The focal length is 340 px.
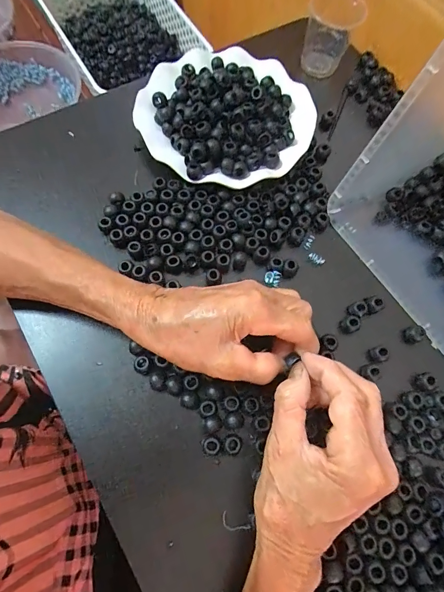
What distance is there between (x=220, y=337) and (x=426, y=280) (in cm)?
22.5

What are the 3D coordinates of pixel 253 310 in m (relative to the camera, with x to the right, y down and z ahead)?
(0.020, 0.009, 0.215)

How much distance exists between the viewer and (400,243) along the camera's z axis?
13.32 inches

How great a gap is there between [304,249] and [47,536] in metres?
0.336

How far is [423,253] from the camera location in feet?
1.097

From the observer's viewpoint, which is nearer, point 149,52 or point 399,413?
point 399,413

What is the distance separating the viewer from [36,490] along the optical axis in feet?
1.012

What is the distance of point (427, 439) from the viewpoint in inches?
10.78

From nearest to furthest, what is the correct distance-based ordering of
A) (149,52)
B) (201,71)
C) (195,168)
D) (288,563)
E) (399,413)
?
(288,563) → (399,413) → (195,168) → (201,71) → (149,52)

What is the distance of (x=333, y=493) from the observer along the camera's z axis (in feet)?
0.618

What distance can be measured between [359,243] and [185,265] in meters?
0.171

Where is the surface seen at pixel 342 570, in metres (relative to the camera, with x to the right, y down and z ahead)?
(0.084, 0.191, 0.240)

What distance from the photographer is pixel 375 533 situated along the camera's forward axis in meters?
0.249

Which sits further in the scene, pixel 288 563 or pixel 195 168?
pixel 195 168

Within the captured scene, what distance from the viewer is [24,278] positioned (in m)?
0.256

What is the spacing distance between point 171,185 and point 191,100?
9.0 centimetres

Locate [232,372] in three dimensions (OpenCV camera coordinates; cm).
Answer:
(0.7, 5.0, 22.5)

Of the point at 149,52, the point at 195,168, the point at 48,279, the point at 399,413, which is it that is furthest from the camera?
the point at 149,52

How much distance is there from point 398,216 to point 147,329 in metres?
0.272

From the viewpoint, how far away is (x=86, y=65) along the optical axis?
589 millimetres

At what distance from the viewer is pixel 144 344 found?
236 millimetres

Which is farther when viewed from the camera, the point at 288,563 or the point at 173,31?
the point at 173,31

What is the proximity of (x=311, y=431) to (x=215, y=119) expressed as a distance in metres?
0.289
